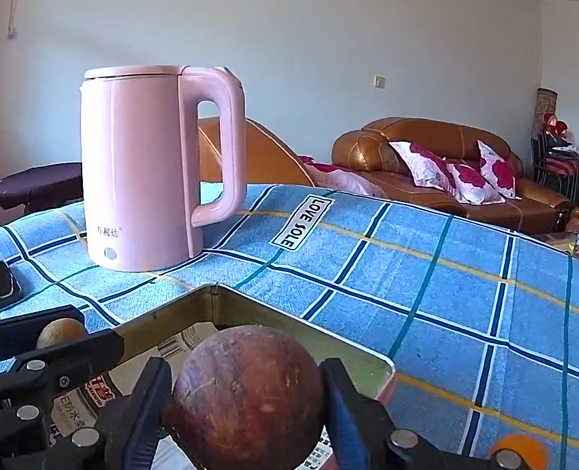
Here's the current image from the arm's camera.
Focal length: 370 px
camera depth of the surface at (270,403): 0.09 m
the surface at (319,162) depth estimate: 2.62 m
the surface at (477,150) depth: 2.76 m
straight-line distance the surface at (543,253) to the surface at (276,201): 0.33 m
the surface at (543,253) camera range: 0.34 m
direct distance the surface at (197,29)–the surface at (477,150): 2.31 m
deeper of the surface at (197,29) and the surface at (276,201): the surface at (197,29)
